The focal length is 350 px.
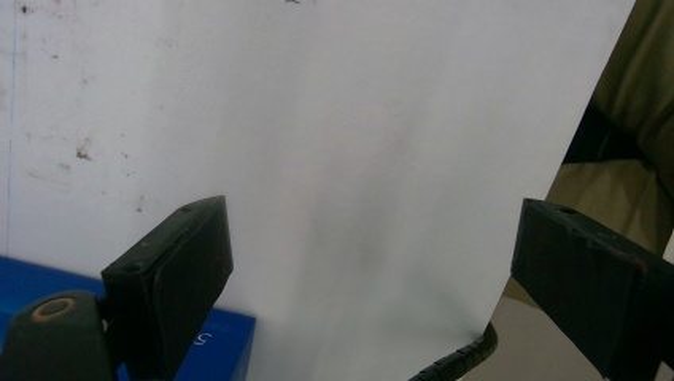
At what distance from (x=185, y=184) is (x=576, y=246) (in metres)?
0.186

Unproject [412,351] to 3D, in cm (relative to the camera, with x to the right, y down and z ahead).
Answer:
(4.9, 10.4, 22.3)

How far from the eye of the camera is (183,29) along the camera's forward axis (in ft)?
0.576

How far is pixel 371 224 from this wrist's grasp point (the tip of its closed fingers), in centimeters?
8.9

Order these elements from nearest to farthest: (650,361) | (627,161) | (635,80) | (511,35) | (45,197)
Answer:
(650,361), (511,35), (45,197), (635,80), (627,161)

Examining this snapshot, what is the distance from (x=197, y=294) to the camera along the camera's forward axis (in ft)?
0.262

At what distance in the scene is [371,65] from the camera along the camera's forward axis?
0.586 feet

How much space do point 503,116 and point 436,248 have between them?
8.2cm

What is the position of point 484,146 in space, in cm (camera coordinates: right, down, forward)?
(8.0, -2.4, 18.8)

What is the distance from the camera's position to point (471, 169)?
0.629ft

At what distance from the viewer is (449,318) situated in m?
0.216

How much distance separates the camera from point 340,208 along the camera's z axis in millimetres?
199

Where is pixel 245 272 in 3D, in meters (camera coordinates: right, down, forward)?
(-0.056, 0.049, 0.210)

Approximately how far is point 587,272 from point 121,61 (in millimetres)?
216

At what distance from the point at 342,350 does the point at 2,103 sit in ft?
0.795

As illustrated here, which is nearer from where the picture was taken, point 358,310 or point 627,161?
point 358,310

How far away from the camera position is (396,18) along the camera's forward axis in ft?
0.566

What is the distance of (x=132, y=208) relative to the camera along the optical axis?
0.201 metres

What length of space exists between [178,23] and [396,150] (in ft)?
0.429

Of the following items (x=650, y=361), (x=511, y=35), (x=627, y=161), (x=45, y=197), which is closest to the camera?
(x=650, y=361)

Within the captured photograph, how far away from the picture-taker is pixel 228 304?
8.50 inches

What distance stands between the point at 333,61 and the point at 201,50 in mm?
69

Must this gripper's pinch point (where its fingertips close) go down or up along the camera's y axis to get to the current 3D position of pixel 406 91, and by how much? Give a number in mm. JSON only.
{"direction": "up", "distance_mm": 60}

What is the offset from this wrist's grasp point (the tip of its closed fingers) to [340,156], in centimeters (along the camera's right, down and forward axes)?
(-0.8, -2.7, 7.8)

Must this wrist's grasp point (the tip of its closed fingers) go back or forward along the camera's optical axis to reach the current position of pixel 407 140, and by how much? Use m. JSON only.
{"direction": "forward", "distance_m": 0.075}

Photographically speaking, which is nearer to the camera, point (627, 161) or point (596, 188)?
point (596, 188)
